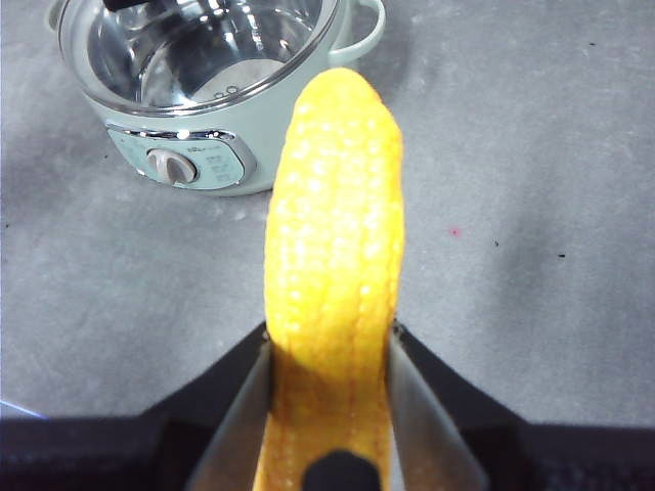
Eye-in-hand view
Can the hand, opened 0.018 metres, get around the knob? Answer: no
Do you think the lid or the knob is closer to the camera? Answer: Looks like the knob.
